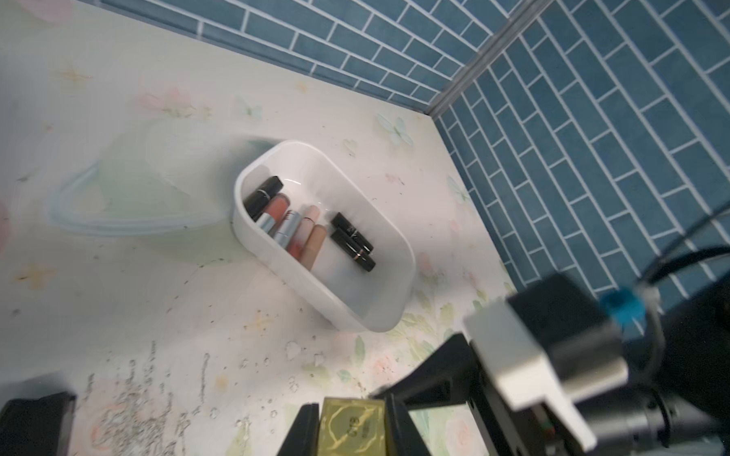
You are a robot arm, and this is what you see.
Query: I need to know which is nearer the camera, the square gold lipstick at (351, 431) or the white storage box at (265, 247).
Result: the square gold lipstick
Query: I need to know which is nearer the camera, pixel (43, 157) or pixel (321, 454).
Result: pixel (321, 454)
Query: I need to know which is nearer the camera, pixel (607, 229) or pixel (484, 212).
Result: pixel (607, 229)
